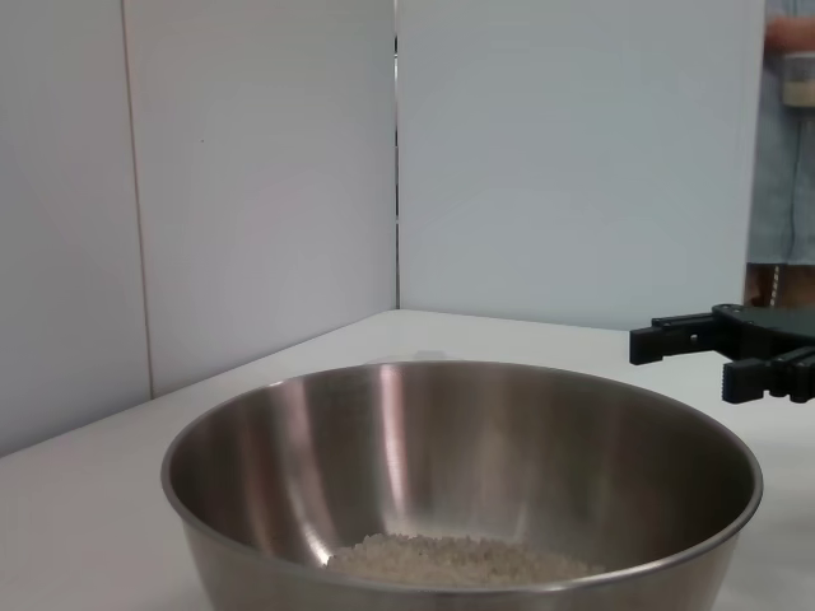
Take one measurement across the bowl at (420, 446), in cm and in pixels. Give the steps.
Physical size ≈ 20.3 cm
Edges: (163, 486), (762, 486)
Apparent size = 762 − 163 = 599 px
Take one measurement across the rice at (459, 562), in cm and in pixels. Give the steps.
Physical size ≈ 12.9 cm
Edges: (332, 558), (603, 568)
Apparent size = √((603 − 332)² + (568 − 558)²) = 271 px
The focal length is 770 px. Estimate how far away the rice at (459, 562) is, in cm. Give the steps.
Depth = focal length × physical size / apparent size = 770 × 12.9 / 271 = 36.7 cm
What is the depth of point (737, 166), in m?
0.77
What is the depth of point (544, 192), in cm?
86.6
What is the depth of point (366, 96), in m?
0.86
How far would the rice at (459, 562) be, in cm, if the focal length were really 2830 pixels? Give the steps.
Depth = focal length × physical size / apparent size = 2830 × 12.9 / 271 = 134.7 cm
